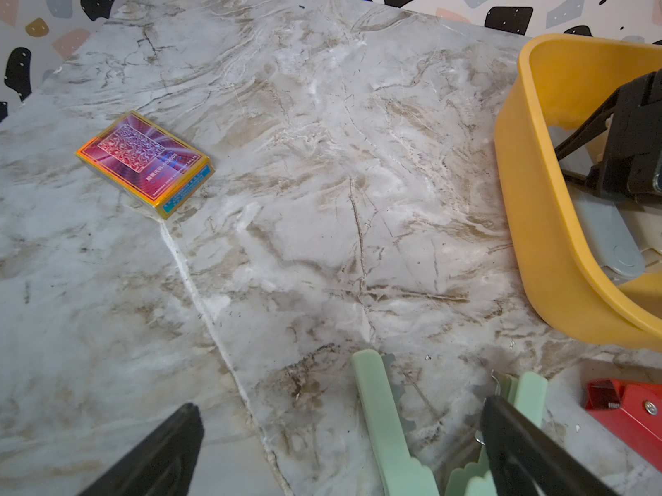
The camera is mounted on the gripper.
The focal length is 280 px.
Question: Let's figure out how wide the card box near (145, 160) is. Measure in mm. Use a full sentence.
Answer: The physical width of the card box near (145, 160) comes out to 59 mm.

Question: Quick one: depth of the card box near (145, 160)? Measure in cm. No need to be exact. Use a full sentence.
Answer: The estimated depth of the card box near (145, 160) from the camera is 23 cm.

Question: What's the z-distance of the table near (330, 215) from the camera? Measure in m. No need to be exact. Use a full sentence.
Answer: The camera is separated from the table near (330, 215) by 0.24 m.

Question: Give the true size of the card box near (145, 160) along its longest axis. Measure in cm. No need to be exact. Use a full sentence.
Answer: The span of the card box near (145, 160) along its longest direction is 9 cm.

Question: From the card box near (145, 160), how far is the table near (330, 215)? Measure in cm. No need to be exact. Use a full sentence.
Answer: Taking depth into account, the card box near (145, 160) and the table near (330, 215) are 16 cm apart.

